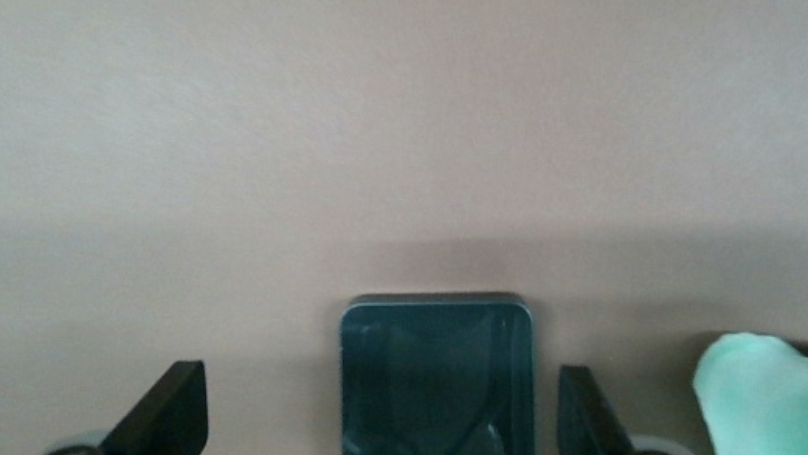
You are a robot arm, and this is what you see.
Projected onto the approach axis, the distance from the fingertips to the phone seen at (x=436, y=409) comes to 2.2in.
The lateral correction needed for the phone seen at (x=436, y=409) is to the right.
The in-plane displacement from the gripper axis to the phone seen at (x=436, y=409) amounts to 0.6in right and 1.6in down.
